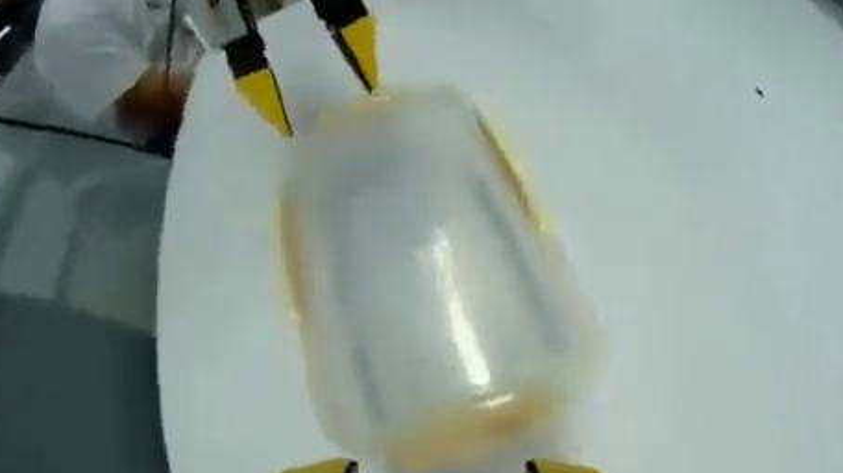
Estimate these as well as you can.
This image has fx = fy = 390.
the container at [431, 276] physical width - 173 millimeters
the container at [431, 276] z-depth - 236 millimeters
